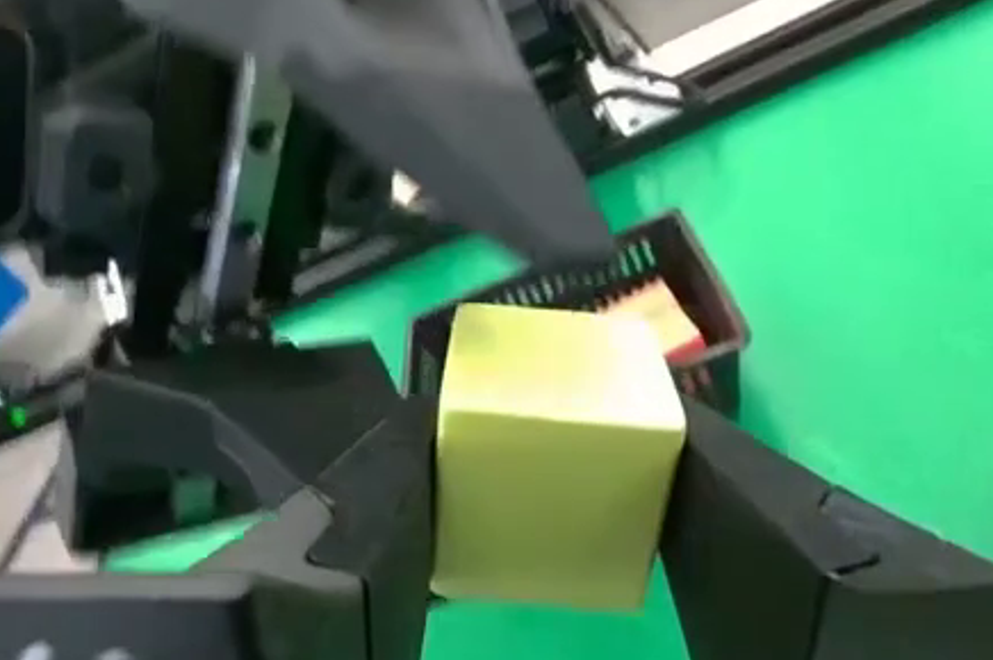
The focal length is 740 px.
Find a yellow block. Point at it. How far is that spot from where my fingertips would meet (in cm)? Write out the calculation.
Where the fingertips would meet: at (539, 426), depth ≈ 10.9 cm
Yellow block: at (561, 422), depth ≈ 8.1 cm
Forward = object depth - fingertip depth = 8.1 - 10.9 = -2.8 cm
Right of the fingertips ≈ 0.0 cm
Down from the fingertips ≈ -0.5 cm
Straight-line distance = √(forward² + right² + down²) = √((-2.8)² + 0.0² + (-0.5)²) = 2.8 cm
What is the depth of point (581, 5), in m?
0.503
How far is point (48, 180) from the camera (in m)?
0.122
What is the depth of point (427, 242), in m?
0.568
